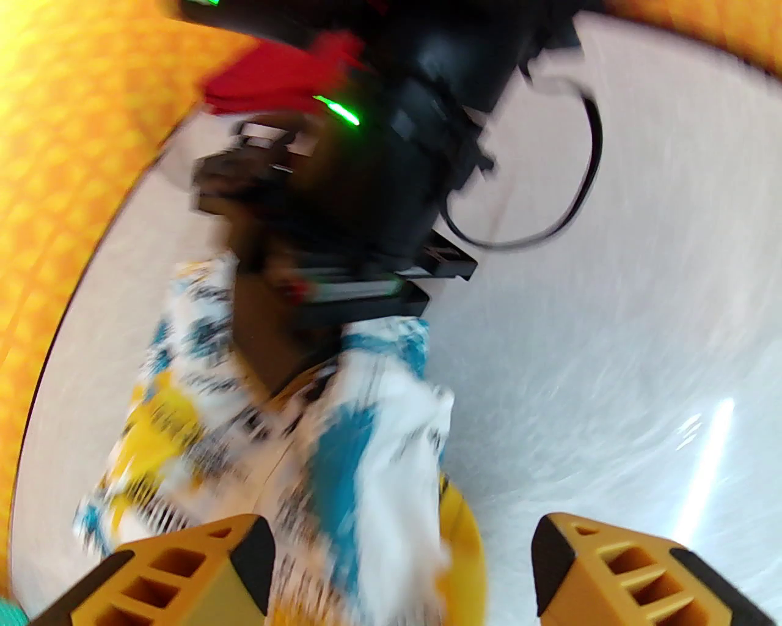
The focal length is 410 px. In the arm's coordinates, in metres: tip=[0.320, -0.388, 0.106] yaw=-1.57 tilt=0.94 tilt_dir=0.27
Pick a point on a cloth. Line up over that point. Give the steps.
Cloth: pixel (338, 460)
Spot straight below the gripper: (407, 509)
Offset right in the picture ≈ -0.016 m
Offset up in the picture ≈ 0.016 m
Picture right, in the arm's axes = (cos(yaw), sin(yaw)) = (cos(-1.57), sin(-1.57)) = (0.001, -1.000)
Picture up, in the arm's axes = (-sin(yaw), cos(yaw)) = (1.000, 0.001)
Move = offset right · picture right + offset up · picture up = -0.016 · (0.001, -1.000) + 0.016 · (1.000, 0.001) = (0.016, 0.016) m
Target = tip + move = (0.320, -0.388) + (0.016, 0.016) = (0.336, -0.372) m
Length of the move = √(0.016² + 0.016²) = 0.023 m
Lined up to begin with (within 0.02 m)? 0.023 ≥ 0.02, so no
